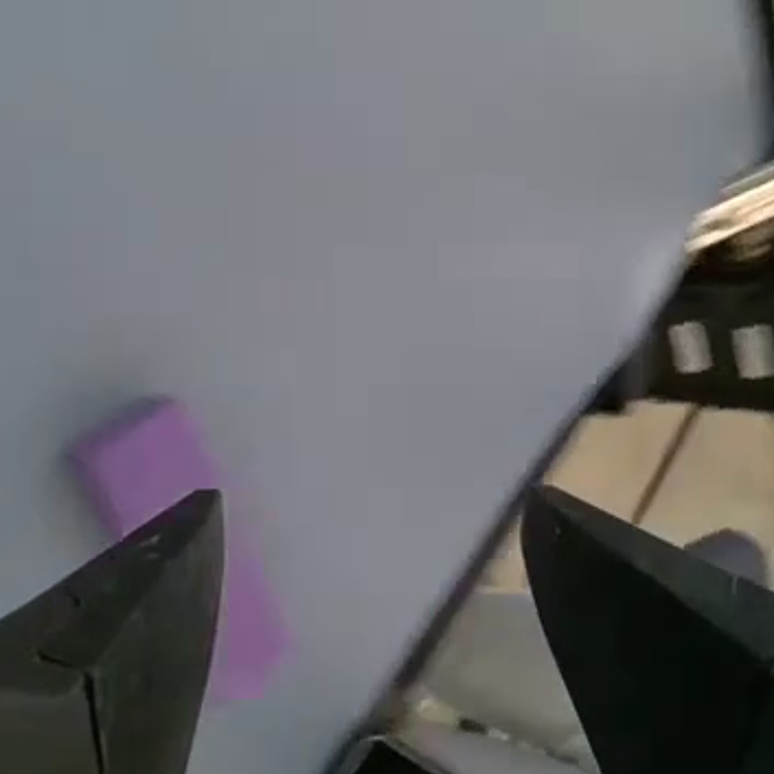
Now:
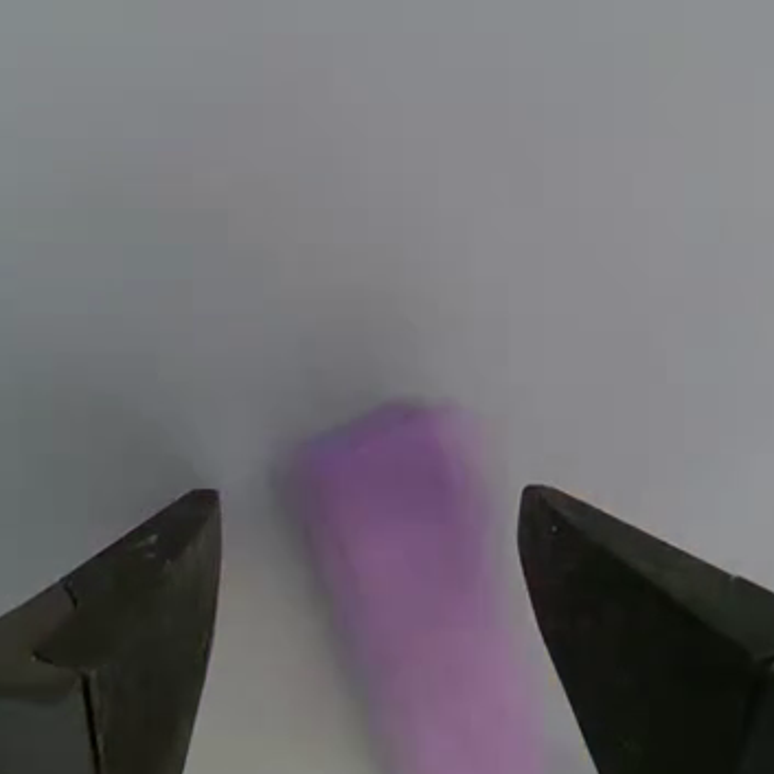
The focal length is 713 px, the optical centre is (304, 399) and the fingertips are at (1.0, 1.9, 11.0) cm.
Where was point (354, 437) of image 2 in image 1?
[132, 425]
